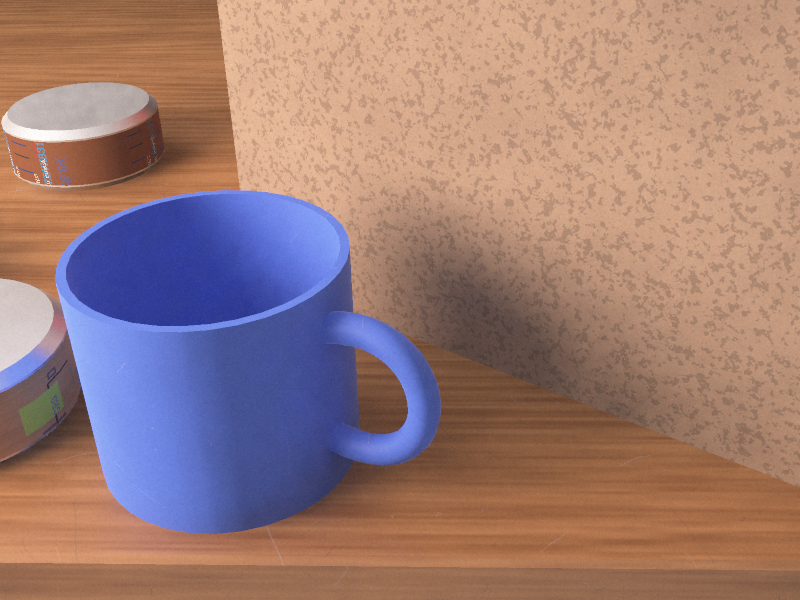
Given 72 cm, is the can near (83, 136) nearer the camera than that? Yep.
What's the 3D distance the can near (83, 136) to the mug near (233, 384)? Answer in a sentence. The 3D distance between the can near (83, 136) and the mug near (233, 384) comes to 28.2 cm.
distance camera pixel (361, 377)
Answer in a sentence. The distance from the camera to pixel (361, 377) is 36.5 cm.
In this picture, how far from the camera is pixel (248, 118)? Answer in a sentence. Seen from the camera, pixel (248, 118) lies at a depth of 38.9 cm.
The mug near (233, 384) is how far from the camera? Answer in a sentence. The mug near (233, 384) appears at a camera distance of 26.8 cm.
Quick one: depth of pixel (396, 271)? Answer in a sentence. Pixel (396, 271) has a depth from the camera of 37.7 cm.
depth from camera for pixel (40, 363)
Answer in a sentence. Relative to the camera, pixel (40, 363) sits at a depth of 32.3 cm.
